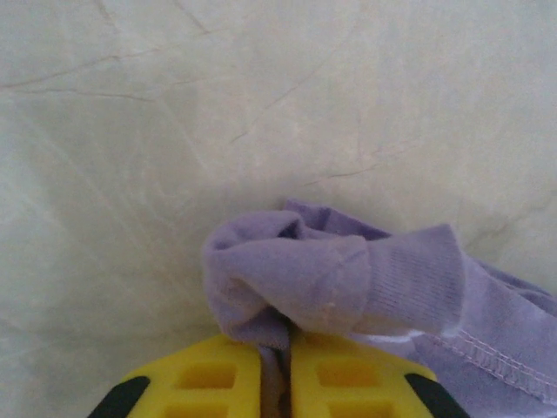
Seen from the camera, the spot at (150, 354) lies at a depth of 0.082 m.
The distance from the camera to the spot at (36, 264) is 0.068 m.
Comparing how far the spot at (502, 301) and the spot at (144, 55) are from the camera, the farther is the spot at (502, 301).
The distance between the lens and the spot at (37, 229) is 0.066 m.
